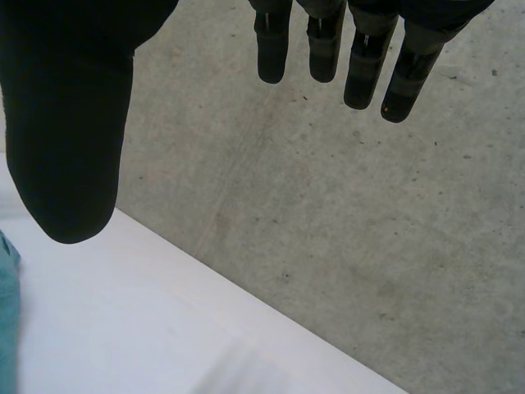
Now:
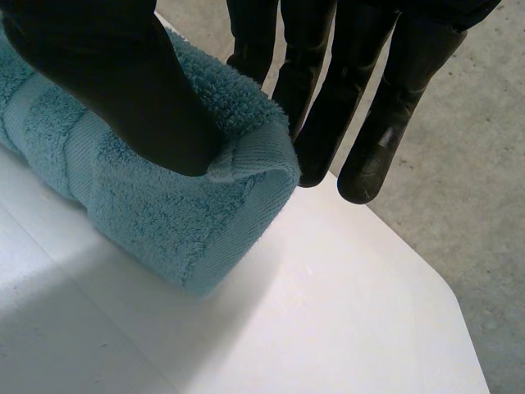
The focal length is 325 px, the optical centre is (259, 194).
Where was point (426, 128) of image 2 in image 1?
[393, 282]
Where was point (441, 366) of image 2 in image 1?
out of view
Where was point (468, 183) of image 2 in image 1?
[448, 325]
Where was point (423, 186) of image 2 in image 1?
[409, 335]
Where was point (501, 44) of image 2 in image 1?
[426, 206]
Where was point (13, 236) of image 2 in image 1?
out of view
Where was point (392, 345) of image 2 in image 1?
out of view
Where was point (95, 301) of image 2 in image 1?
out of view
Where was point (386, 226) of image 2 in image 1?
[389, 382]
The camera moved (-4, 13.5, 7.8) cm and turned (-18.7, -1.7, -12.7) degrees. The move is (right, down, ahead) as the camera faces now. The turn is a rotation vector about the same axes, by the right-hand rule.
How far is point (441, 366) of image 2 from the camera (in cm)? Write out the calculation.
Match in image 1: out of view, so can't triangulate
Depth by eye: about 35.8 cm
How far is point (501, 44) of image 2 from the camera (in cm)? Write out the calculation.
Match in image 1: (426, 206)
Lens distortion: small
Corrected for the turn = (426, 206) rotated by (18.7, 1.7, 12.7) degrees = (447, 138)
Shift in y = 138 - 44 = 94 px
Pixels from centre = 138 - 194 = -56 px
Depth = (focal length * move down - pixels from centre * move ahead) / shift = (325 * 13.5 - (-56) * 7.8) / 94 = (4387.5 - (-436.8)) / 94 = 4824.3 / 94 = 51.3 cm
